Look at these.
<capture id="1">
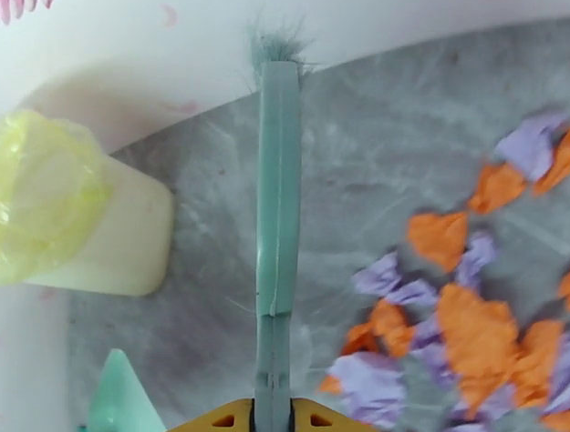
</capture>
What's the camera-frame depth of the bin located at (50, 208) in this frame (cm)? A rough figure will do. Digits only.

37

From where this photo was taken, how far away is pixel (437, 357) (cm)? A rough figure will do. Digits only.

32

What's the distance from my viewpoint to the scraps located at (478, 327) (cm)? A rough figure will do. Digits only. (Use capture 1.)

29

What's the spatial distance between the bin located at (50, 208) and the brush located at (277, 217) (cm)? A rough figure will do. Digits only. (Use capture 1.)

39

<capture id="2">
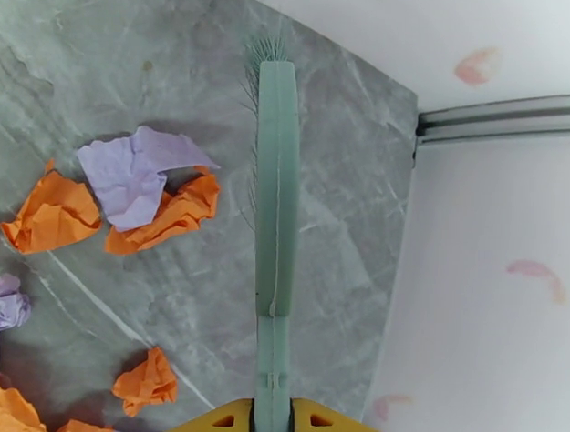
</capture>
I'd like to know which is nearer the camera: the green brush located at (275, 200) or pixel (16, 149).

green brush located at (275, 200)

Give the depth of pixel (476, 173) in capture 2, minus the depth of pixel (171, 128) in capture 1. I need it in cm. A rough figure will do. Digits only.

-24

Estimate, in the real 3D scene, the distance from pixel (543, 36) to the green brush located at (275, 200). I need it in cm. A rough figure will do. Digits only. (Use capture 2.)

29

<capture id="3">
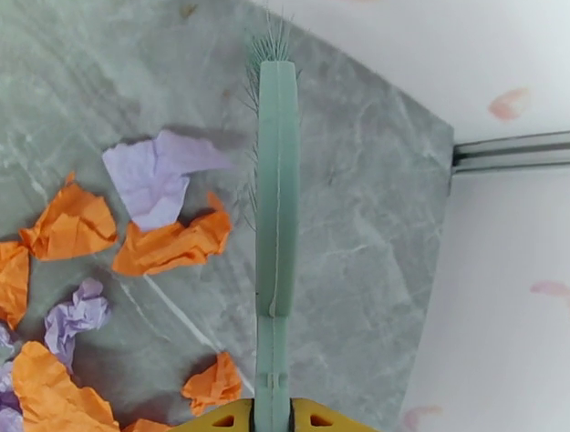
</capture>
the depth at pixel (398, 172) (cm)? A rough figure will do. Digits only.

37

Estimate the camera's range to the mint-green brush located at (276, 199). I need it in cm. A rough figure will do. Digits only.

8

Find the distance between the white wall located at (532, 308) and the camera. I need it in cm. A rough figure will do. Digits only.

35

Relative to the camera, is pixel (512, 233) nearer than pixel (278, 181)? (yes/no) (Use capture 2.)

No

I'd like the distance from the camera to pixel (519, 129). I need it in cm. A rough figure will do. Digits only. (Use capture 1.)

33

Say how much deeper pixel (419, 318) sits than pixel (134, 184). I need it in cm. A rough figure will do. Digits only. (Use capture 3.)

15

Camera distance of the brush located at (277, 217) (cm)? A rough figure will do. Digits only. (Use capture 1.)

8

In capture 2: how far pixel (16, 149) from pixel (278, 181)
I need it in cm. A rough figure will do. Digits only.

20

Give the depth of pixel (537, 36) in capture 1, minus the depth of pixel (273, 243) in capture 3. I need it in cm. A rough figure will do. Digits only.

25

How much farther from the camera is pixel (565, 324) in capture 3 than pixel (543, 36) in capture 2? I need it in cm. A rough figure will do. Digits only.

8

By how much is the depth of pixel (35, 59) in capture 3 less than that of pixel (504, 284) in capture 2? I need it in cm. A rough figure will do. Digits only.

14

